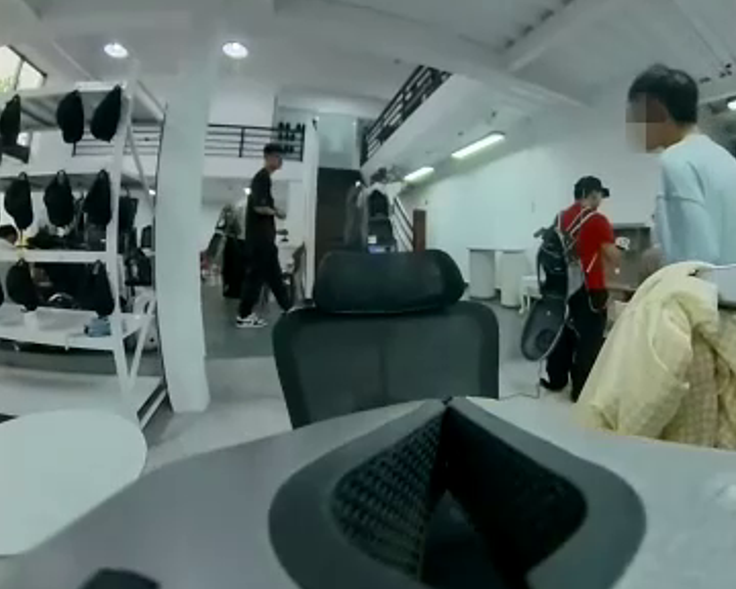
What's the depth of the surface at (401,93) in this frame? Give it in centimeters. 506.6
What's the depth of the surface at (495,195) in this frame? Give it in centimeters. 414.9
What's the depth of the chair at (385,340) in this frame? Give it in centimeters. 72.0
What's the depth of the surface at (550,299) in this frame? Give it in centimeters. 190.4
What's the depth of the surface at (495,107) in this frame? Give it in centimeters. 316.7
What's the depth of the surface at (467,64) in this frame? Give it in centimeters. 205.6
